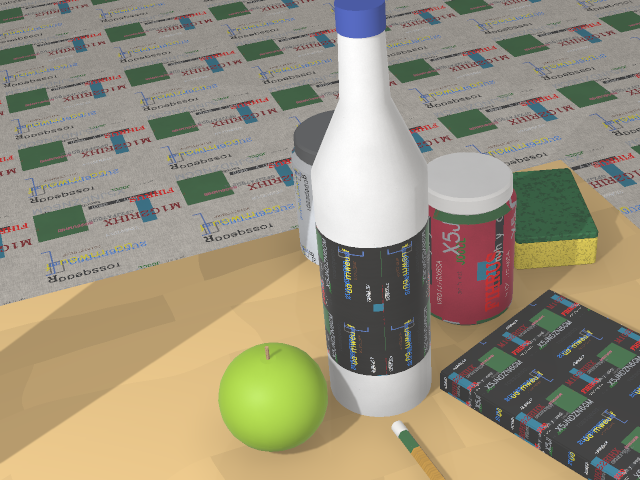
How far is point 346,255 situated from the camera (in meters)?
0.664

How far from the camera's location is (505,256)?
0.785 metres

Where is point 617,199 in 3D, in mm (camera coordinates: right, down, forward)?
(623, -85, 2145)

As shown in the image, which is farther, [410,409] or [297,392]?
[410,409]

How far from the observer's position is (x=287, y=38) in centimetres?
295.3

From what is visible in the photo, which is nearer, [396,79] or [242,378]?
[242,378]

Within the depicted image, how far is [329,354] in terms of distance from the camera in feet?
2.432

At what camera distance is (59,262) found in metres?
2.110

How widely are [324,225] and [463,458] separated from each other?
189 mm

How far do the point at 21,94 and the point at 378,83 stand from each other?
2.342 m

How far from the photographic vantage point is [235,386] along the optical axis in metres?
0.689

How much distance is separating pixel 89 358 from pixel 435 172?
0.311 m

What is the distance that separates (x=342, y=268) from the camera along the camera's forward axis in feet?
2.206

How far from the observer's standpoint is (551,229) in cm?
85.9

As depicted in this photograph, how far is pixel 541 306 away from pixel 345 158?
25.3cm

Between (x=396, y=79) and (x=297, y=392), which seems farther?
(x=396, y=79)

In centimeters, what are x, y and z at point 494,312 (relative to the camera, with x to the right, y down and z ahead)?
(13.8, 5.7, 80.8)

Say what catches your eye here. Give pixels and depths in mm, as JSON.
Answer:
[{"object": "bottle", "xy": [372, 230], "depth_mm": 648}]
